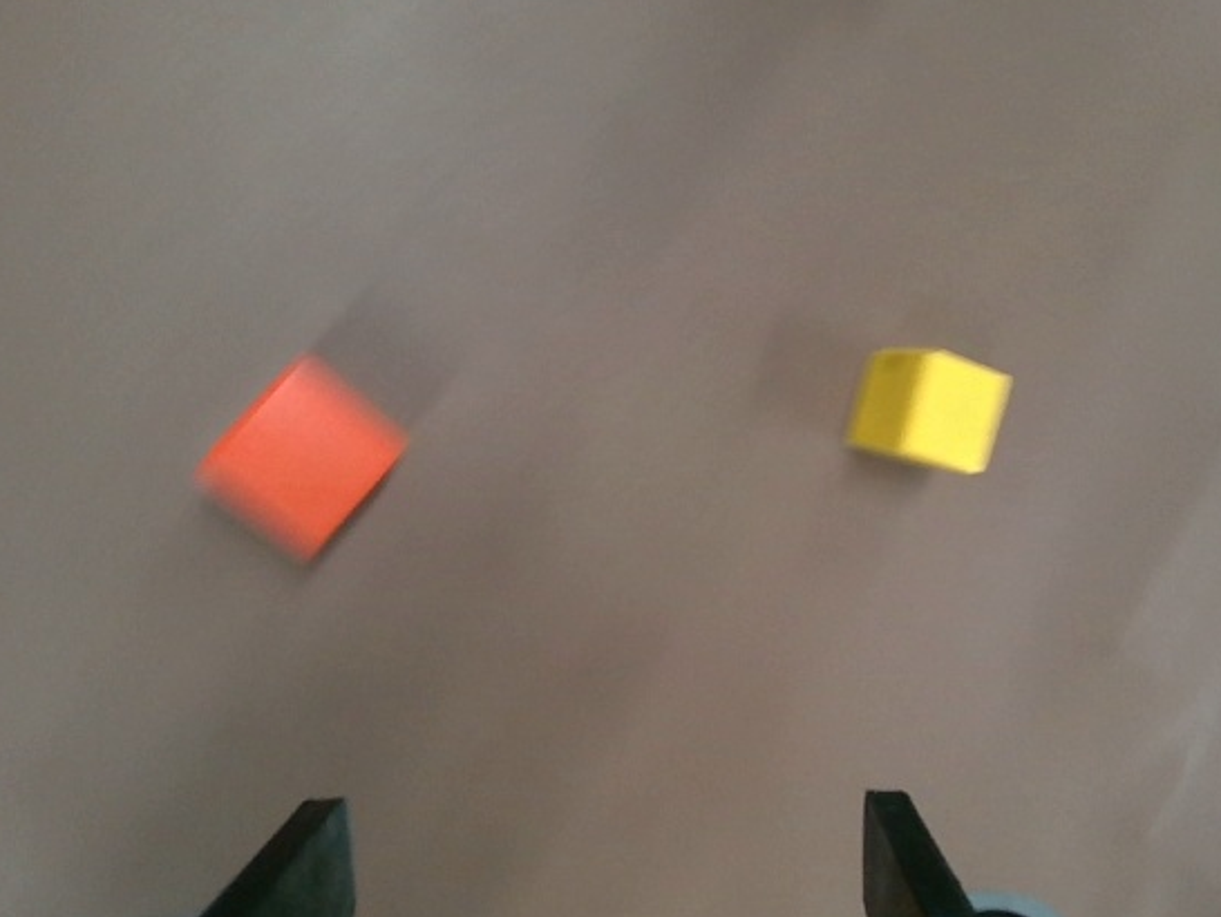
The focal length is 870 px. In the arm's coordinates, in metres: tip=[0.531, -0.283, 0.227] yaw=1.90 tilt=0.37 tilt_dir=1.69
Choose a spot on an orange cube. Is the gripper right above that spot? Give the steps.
Orange cube: at (303, 457)
Spot straight below the gripper: (455, 546)
Offset right in the picture ~ -0.056 m
Offset up in the picture ~ 0.049 m
Picture right, in the arm's axes = (cos(yaw), sin(yaw)) = (cos(1.90), sin(1.90)) = (-0.323, 0.946)
Picture up, in the arm's axes = (-sin(yaw), cos(yaw)) = (-0.946, -0.323)
Move = offset right * picture right + offset up * picture up = -0.056 * (-0.323, 0.946) + 0.049 * (-0.946, -0.323) = (-0.028, -0.069) m
Goal = tip + move = (0.531, -0.283) + (-0.028, -0.069) = (0.503, -0.352) m
Distance to move = sqrt((-0.028)**2 + (-0.069)**2) = 0.074 m
Lined up (within 0.02 m)? 0.074 >= 0.02, so no
